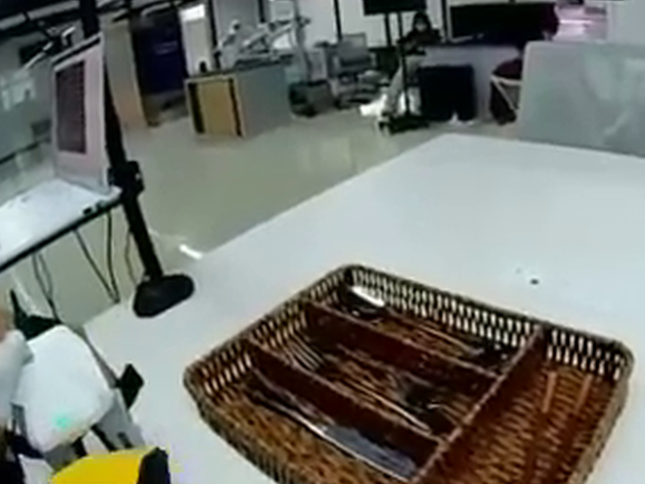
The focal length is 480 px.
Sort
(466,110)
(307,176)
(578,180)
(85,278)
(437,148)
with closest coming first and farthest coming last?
1. (578,180)
2. (437,148)
3. (85,278)
4. (307,176)
5. (466,110)

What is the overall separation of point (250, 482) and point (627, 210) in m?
0.701

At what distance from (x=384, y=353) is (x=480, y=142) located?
83.8 centimetres

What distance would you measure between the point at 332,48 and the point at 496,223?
543.7 cm

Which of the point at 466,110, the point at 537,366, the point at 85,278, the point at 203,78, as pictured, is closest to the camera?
the point at 537,366

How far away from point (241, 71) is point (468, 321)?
5001 mm

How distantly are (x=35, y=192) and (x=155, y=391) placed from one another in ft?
1.979

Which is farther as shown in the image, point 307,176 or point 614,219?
point 307,176

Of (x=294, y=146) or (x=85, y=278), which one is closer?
(x=85, y=278)

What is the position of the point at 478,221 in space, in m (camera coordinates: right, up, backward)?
(0.249, 0.034, -0.744)

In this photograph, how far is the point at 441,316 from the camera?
50.7 cm

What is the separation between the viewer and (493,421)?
0.368m

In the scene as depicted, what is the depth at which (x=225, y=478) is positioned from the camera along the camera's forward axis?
1.266 ft

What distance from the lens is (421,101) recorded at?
4.621 m

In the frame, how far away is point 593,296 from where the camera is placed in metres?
0.503

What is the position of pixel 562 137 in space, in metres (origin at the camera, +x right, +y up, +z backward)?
(0.581, 0.266, -1.062)

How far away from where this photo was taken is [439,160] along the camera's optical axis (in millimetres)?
1054

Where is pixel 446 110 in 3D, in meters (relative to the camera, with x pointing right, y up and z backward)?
(1.189, 1.316, -4.524)

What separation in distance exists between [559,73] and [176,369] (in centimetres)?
107.4

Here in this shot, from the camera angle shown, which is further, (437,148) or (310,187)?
(310,187)

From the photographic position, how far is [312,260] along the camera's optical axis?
28.60 inches

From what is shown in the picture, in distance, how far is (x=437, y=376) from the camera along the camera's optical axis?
42.7cm

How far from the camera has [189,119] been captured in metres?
6.662
